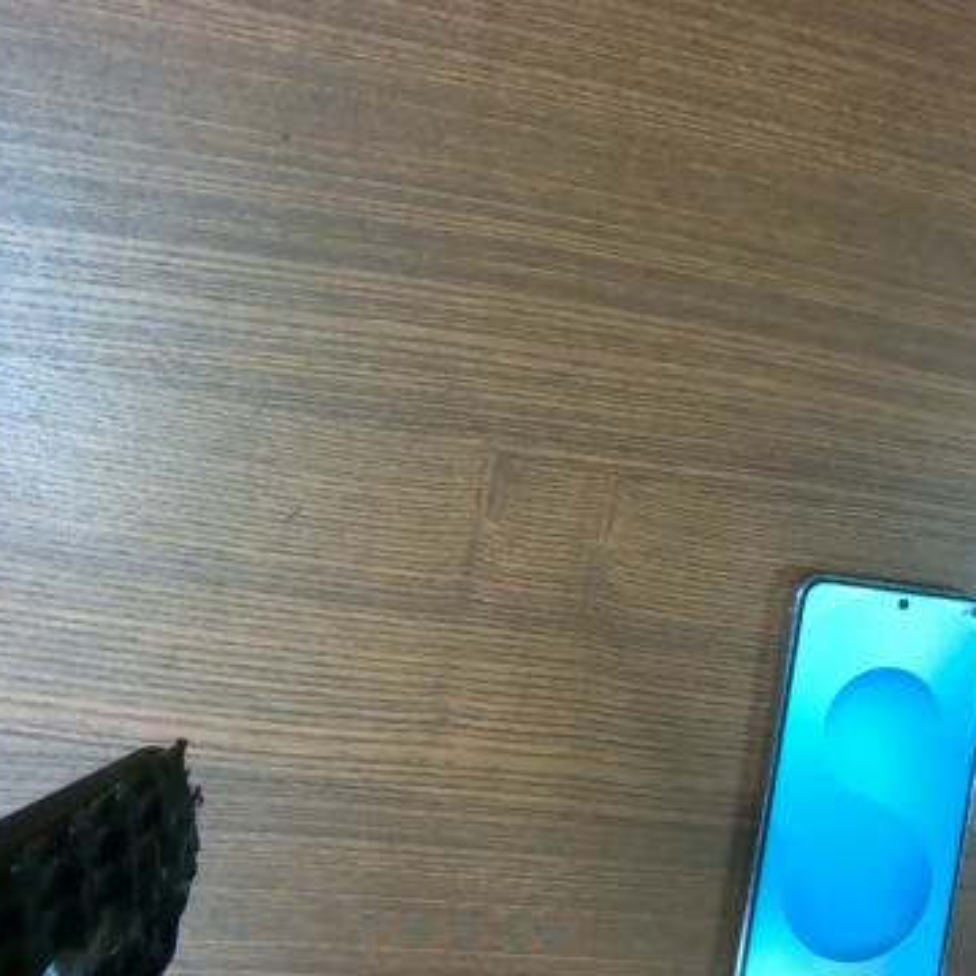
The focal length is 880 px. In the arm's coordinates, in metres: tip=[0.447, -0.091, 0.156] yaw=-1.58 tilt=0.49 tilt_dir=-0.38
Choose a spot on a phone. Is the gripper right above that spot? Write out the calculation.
Phone: at (893, 652)
Spot straight below the gripper: (505, 601)
Gap right in the image ≈ 0.121 m
Gap up in the image ≈ -0.016 m
Image right, in the arm's axes = (cos(yaw), sin(yaw)) = (cos(-1.58), sin(-1.58)) = (-0.009, -1.000)
Image up, in the arm's axes = (-sin(yaw), cos(yaw)) = (1.000, -0.009)
Move = gap right * image right + gap up * image up = 0.121 * (-0.009, -1.000) + (-0.016) * (1.000, -0.009) = (-0.017, -0.121) m
Target = tip + move = (0.447, -0.091) + (-0.017, -0.121) = (0.430, -0.212) m
Distance to move = sqrt((-0.017)^2 + (-0.121)^2) = 0.122 m
Lined up (within 0.02 m)? 0.122 >= 0.02, so no
